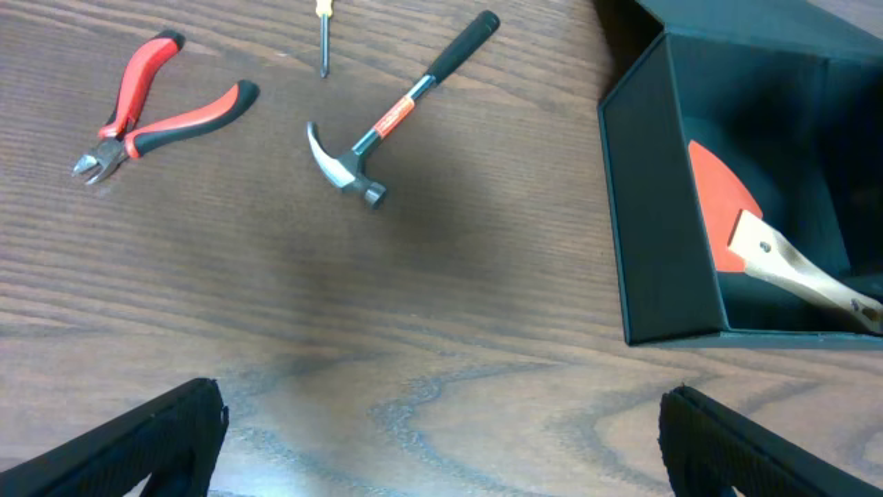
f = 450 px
> To bring the wooden handle at [777, 264] horizontally closer to the hammer at [345, 167], is moving it rightward in the image the wrong way?
[a] no
[b] yes
[b] yes
> If a crop mistakenly cut the pliers at [127, 142] out of the photo, which half was removed, right or left?
[a] right
[b] left
[b] left
> Imagine looking back at the camera from the far side of the scene. Would the pliers at [127, 142] be on your left or right compared to the hammer at [345, 167]?
[a] right
[b] left
[a] right
> Reading the photo row by row from the top, which of the pliers at [127, 142] or the wooden handle at [777, 264] would you reach first?
[a] the pliers
[b] the wooden handle
[a] the pliers
> If the gripper ignored the item closer to the image's bottom edge, which of the hammer at [345, 167] or the wooden handle at [777, 264] would it pick?
[a] the wooden handle
[b] the hammer
[b] the hammer
